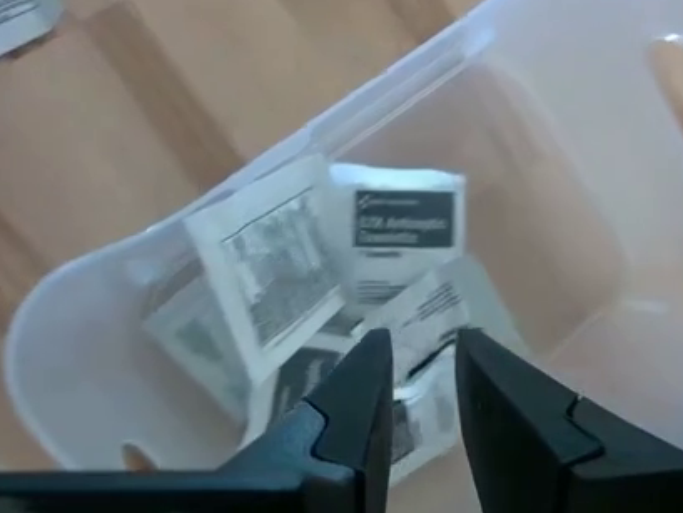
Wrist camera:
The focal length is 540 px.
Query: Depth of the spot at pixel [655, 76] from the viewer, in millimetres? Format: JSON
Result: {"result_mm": 226}
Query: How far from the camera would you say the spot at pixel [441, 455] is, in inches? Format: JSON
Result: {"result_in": 8.2}
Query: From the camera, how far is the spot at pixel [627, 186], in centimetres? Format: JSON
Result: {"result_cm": 22.4}
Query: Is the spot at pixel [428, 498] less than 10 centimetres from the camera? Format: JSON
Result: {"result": false}
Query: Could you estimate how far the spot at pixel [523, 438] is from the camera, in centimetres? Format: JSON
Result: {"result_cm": 7.0}
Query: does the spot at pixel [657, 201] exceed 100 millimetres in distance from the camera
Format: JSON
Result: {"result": true}
